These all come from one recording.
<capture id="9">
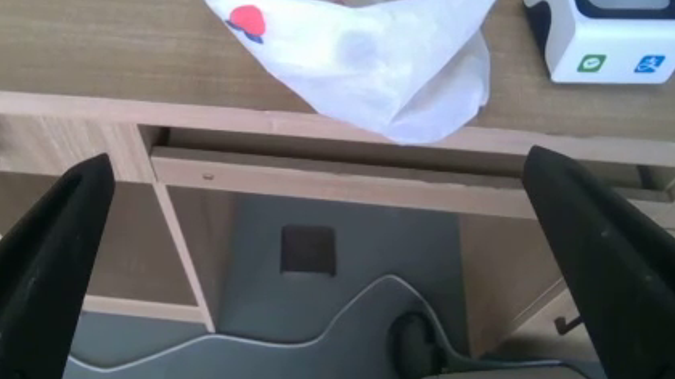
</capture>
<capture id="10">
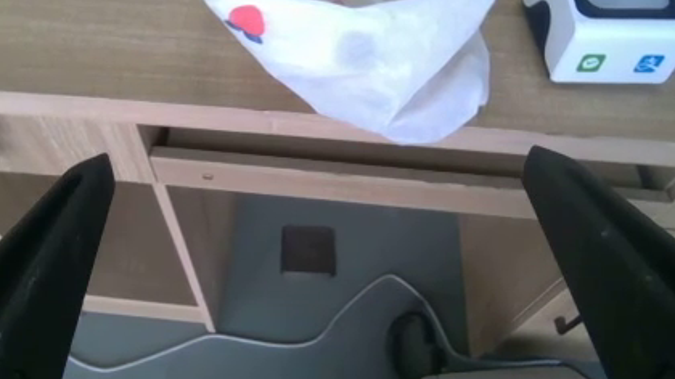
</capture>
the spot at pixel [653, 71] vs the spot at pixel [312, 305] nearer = The spot at pixel [653, 71]
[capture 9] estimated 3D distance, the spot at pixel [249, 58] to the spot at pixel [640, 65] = 31.4 cm
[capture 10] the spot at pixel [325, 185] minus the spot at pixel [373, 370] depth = -49.1 cm
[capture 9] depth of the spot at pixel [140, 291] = 93.1 cm
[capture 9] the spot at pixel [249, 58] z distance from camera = 45.8 cm
